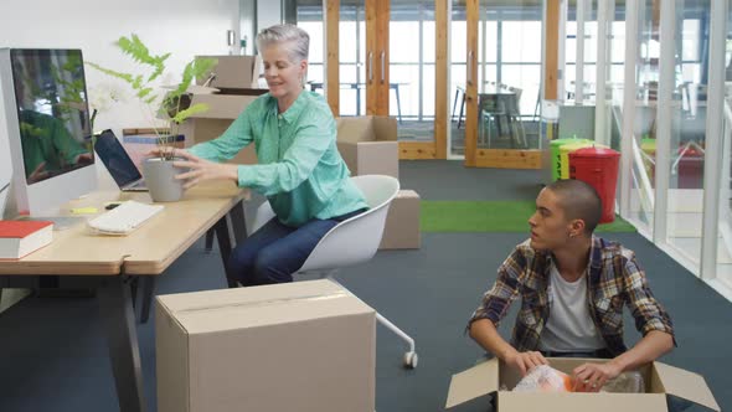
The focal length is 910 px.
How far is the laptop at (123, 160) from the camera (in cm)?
348.6
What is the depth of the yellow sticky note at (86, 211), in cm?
280.5
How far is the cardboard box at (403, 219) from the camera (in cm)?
531.6
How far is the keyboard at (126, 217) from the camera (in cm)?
252.9
